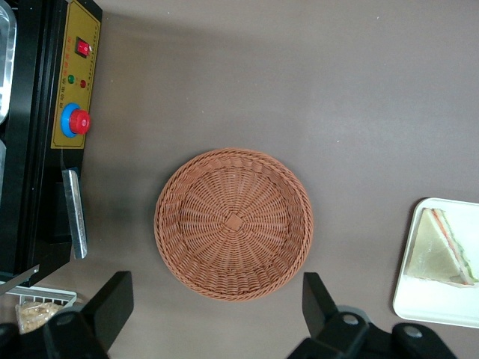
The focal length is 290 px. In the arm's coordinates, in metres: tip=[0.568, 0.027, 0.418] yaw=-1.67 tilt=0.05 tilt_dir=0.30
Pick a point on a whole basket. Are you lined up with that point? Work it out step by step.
Whole basket: at (233, 215)
Spot straight below the gripper: (237, 184)
Error right in the image ≈ -0.008 m
Error up in the image ≈ -0.060 m
Image right, in the arm's axes = (cos(yaw), sin(yaw)) = (cos(-1.67), sin(-1.67)) = (-0.099, -0.995)
Image up, in the arm's axes = (-sin(yaw), cos(yaw)) = (0.995, -0.099)
Move = error right × image right + error up × image up = -0.008 × (-0.099, -0.995) + (-0.060) × (0.995, -0.099) = (-0.059, 0.014) m
Target = tip + move = (0.568, 0.027) + (-0.059, 0.014) = (0.509, 0.041) m
Distance to move = √((-0.059)² + 0.014²) = 0.061 m
Lined up (within 0.02 m)? 0.061 ≥ 0.02, so no
